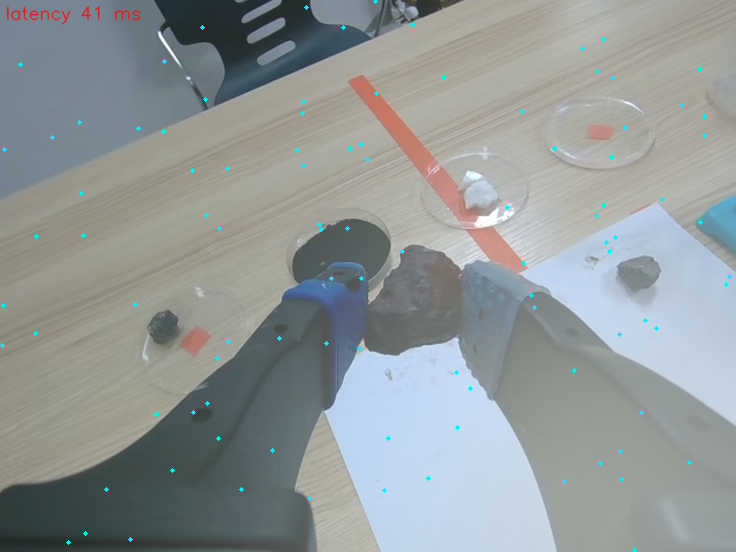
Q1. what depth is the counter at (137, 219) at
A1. Approximately 18.0 inches.

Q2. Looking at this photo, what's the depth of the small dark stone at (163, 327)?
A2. Approximately 14.0 inches.

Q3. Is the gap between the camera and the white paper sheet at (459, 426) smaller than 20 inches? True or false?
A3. True.

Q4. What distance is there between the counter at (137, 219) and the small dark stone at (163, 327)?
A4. Approximately 6.4 inches.

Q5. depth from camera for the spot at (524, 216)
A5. Approximately 14.7 inches.

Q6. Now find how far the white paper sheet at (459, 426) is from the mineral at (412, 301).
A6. Approximately 7.2 inches.

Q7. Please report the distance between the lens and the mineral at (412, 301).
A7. Approximately 5.3 inches.

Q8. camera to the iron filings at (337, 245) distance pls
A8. Approximately 15.3 inches.

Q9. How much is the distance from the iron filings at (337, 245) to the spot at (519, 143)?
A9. Approximately 7.7 inches.

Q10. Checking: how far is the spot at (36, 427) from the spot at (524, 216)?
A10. Approximately 16.5 inches.

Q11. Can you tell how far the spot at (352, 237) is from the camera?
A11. Approximately 15.3 inches.

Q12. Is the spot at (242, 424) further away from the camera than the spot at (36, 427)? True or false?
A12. False.

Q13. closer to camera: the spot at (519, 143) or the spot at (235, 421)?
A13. The spot at (235, 421).

